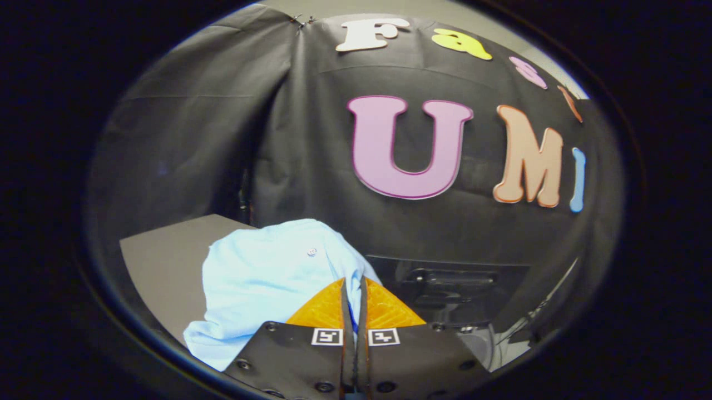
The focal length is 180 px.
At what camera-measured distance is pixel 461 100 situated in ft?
1.088

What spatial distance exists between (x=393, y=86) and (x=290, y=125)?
31.8 centimetres

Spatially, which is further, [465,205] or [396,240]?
[396,240]

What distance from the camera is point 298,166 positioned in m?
0.494

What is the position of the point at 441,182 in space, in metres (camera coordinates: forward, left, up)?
(0.405, -0.195, 0.068)

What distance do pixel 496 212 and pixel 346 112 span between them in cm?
50.3

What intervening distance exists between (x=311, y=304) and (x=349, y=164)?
423mm

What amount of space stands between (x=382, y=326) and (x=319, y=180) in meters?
0.472

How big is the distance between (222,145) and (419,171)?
50.8 cm

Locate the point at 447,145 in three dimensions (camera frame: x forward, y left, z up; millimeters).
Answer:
(375, -207, 169)

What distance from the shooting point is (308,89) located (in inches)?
16.58

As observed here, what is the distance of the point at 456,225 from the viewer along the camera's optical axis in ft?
1.386

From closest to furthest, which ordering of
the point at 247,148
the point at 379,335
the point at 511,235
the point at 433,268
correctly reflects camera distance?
the point at 379,335, the point at 433,268, the point at 511,235, the point at 247,148

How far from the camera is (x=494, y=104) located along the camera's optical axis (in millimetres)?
302

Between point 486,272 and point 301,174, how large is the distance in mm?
530

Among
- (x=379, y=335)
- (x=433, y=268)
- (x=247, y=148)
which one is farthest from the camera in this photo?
(x=247, y=148)

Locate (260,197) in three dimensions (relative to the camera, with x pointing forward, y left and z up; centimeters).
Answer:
(51.9, 31.6, 3.5)

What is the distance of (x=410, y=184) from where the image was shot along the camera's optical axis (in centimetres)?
43.1

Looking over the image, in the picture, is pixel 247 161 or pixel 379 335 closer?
pixel 379 335

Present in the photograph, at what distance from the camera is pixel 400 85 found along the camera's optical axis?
0.369 m

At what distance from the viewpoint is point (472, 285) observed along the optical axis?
0.251 meters

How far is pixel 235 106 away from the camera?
0.321 m

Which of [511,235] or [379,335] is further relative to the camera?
[511,235]
